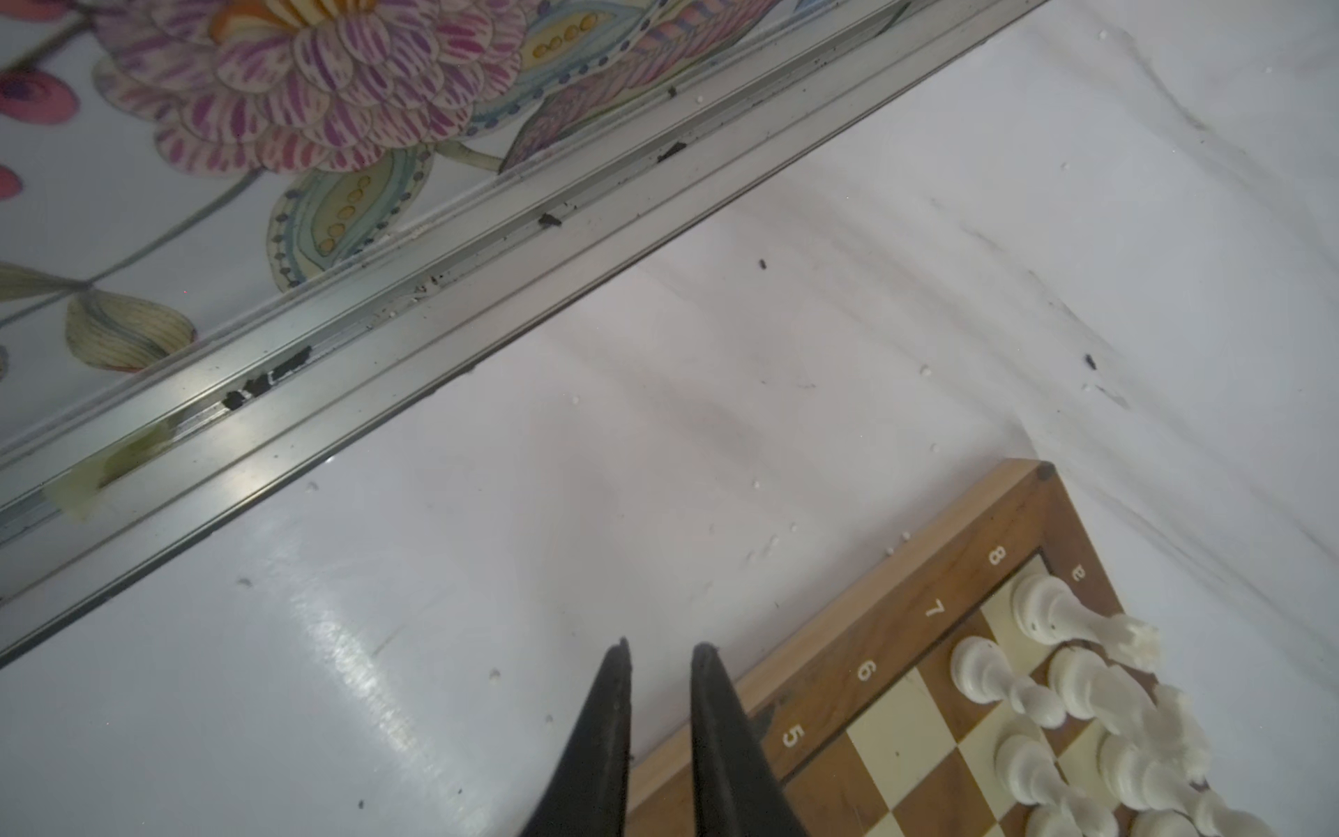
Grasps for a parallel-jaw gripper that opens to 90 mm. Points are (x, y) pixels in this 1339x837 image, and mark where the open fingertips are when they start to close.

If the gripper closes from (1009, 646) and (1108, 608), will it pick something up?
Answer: Yes

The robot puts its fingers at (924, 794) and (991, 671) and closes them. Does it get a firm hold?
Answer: No

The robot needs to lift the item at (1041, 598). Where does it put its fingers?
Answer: [[1017, 644], [1094, 579]]

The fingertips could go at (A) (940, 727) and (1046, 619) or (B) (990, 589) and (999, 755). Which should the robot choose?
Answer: B

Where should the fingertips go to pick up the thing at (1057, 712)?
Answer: [[958, 732], [1009, 610]]

